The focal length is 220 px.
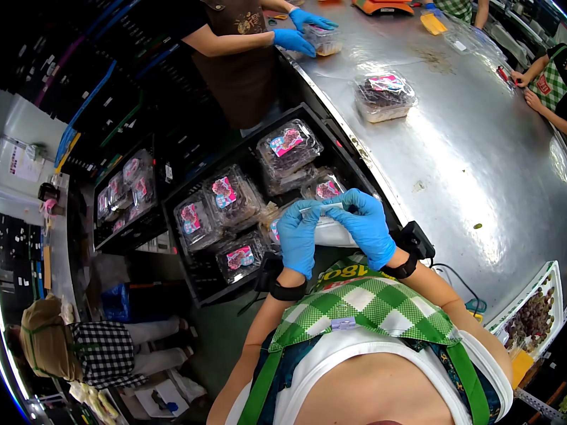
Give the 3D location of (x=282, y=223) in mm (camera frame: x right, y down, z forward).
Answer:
(-1, 16, 312)

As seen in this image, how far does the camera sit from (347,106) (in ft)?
1.980

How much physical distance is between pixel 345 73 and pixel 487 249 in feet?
2.429

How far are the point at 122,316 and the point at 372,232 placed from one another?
1.418 m

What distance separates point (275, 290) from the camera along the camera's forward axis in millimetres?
323

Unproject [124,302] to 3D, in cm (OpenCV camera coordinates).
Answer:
(-94.9, 51.3, 95.8)

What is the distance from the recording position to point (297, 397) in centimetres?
15.0

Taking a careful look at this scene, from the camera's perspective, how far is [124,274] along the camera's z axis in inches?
54.12

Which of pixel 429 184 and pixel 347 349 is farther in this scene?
pixel 429 184

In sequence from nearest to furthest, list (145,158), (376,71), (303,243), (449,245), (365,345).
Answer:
1. (365,345)
2. (303,243)
3. (449,245)
4. (376,71)
5. (145,158)

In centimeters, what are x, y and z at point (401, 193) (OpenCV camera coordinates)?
(30.3, -5.2, 50.7)

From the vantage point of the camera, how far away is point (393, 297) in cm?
21.5

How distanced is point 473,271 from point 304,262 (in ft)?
1.589

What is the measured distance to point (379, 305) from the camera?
21.4 cm

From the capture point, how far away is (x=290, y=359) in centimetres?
19.4

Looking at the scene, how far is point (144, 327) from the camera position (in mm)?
1077

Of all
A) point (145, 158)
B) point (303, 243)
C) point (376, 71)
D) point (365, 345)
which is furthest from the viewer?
point (145, 158)

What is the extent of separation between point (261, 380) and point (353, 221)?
0.232 meters

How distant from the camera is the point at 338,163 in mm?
680

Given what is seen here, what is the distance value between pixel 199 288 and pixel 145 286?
839mm

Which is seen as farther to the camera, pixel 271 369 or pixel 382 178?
pixel 382 178

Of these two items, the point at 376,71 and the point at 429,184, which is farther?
the point at 376,71

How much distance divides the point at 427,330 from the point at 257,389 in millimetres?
183
